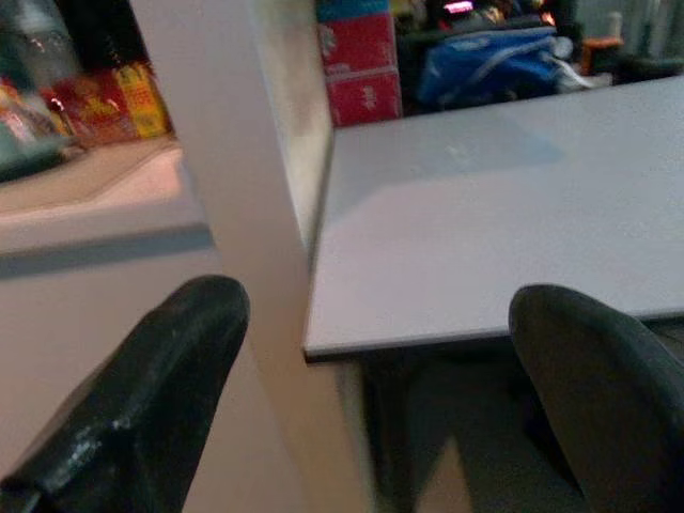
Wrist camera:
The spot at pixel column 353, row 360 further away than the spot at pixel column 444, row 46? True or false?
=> False.
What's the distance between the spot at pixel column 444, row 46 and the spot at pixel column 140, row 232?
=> 78.6 centimeters
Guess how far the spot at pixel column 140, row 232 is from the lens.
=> Maybe 44.7 centimeters.
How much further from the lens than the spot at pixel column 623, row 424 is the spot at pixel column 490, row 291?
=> It's 25.0 centimeters deeper.
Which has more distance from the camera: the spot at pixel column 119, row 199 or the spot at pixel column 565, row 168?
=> The spot at pixel column 565, row 168, by depth.
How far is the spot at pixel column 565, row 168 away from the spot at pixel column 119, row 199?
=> Estimated: 49.0 centimeters.
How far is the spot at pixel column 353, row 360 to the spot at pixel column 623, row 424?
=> I'd say 23.8 centimeters.
